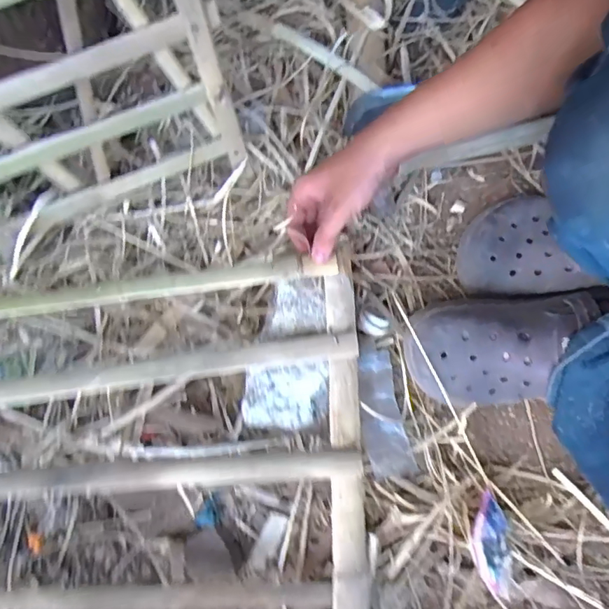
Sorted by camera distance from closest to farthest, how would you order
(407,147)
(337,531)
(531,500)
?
1. (407,147)
2. (337,531)
3. (531,500)

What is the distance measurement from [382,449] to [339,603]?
5.72 inches

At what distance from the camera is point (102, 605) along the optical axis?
1.354ft

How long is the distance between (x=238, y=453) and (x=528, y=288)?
0.35 m

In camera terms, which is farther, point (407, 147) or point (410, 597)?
point (410, 597)

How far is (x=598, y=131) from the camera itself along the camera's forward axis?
20.1 cm

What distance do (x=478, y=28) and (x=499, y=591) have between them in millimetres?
632

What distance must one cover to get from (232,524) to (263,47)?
0.51m

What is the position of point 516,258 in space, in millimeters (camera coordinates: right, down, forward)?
(226, -49, 518)

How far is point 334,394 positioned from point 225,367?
10.5cm

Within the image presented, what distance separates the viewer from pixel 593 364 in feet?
1.38

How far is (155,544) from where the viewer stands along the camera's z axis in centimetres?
48.2

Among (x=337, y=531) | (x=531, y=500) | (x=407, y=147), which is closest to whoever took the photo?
(x=407, y=147)

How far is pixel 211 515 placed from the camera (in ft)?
1.57

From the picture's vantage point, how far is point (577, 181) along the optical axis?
8.33 inches

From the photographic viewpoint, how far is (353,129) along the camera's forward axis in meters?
0.53

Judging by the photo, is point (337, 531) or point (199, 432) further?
point (199, 432)

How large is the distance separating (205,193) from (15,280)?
0.698 ft

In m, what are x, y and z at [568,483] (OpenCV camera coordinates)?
(0.271, 0.184, 0.499)

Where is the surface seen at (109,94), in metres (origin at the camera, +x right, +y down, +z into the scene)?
(-0.210, -0.227, 0.525)

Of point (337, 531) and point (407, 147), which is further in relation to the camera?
point (337, 531)

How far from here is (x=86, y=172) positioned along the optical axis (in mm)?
543

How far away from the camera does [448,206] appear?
0.58 m
